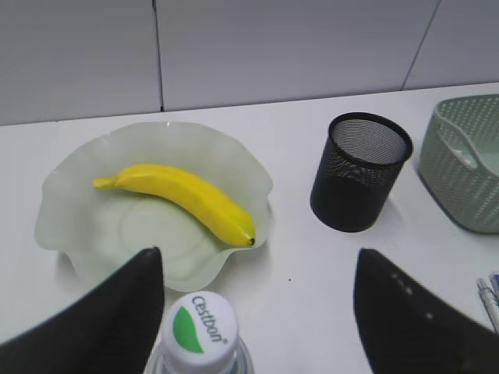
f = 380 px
TCP correction for the white cap located at 200,330 = 0.022 m to the left; 0.036 m down
the white cap located at 200,330 approach-axis distance ahead of gripper = 0.019 m
